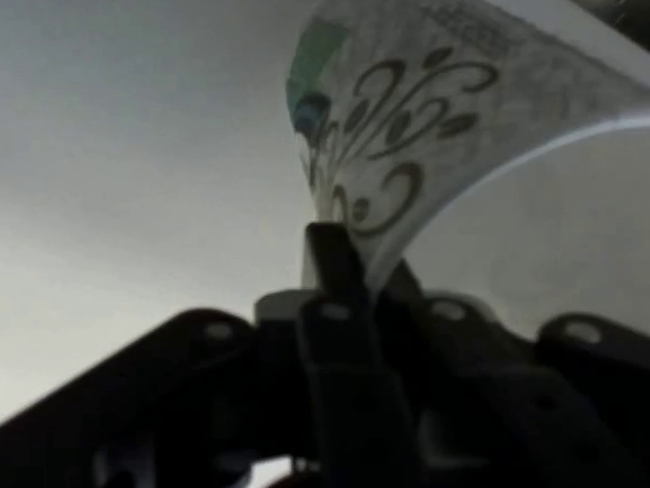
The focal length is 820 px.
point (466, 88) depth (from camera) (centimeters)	15.7
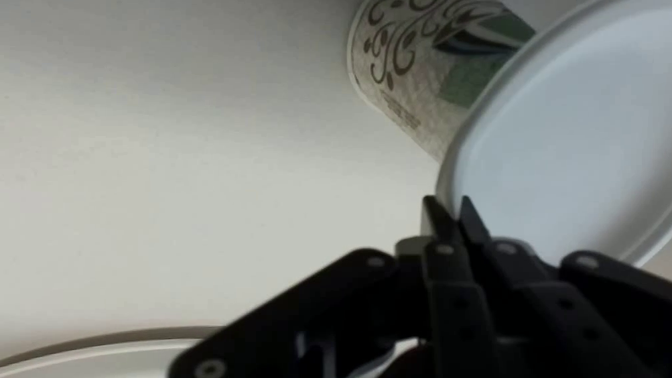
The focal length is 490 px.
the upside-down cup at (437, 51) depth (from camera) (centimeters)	20.7
